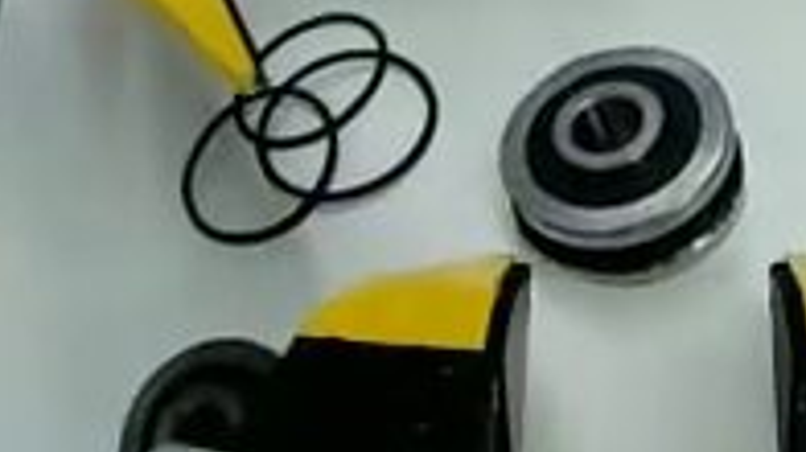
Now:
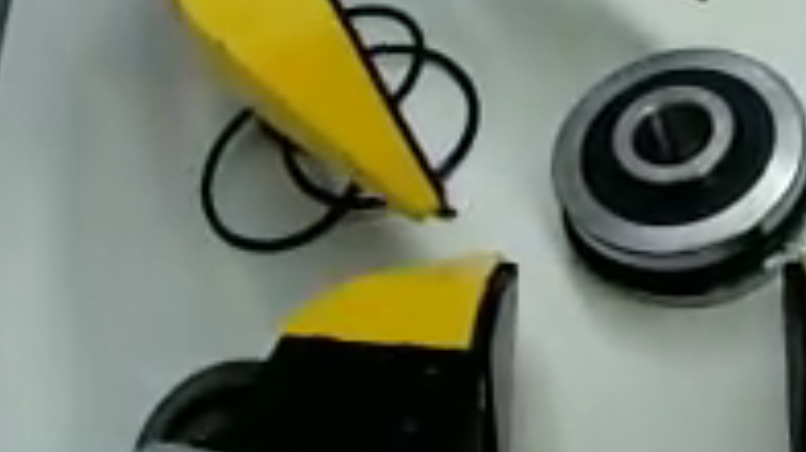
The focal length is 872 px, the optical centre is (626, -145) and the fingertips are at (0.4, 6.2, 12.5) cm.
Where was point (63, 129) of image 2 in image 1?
[47, 128]
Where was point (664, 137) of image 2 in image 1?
[600, 127]
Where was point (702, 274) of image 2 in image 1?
[636, 253]
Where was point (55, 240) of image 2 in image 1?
[42, 235]
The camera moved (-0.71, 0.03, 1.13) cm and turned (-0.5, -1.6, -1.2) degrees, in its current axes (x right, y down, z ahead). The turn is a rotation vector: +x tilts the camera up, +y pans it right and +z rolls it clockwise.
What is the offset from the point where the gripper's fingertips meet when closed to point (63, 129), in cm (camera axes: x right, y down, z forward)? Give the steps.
Match in image 1: (47, 128)
Lens distortion: too large to triangulate
Depth ≈ 19.3 cm
Right of the camera ≈ -15.4 cm
Down from the camera ≈ 7.5 cm
From the fingertips = (right, down, depth) - fingertips = (-15.4, 7.5, 19.3) - (0.4, 6.2, 12.5) = (-15.8, 1.3, 6.8) cm
Between the fingers? no
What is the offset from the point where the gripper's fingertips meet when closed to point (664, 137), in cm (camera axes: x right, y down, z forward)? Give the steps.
Match in image 1: (600, 127)
Lens distortion: small
Without the rotation = (600, 127) rotated by (0.5, 1.6, 1.2) degrees = (619, 118)
Shift in x = 619 - 664 = -45 px
Pixels from centre = 619 - 626 = -7 px
Depth = (focal length * move right - pixels from centre * move ahead) / shift = (872 * (-0.71) - (-7) * 1.13) / (-45) = (-619.12 - (-7.91)) / (-45) = -611.21 / (-45) = 13.6 cm
Right of the camera ≈ 0.6 cm
Down from the camera ≈ 4.6 cm
From the fingertips = (right, down, depth) - fingertips = (0.6, 4.6, 13.6) - (0.4, 6.2, 12.5) = (0.2, -1.6, 1.1) cm
Between the fingers? maybe
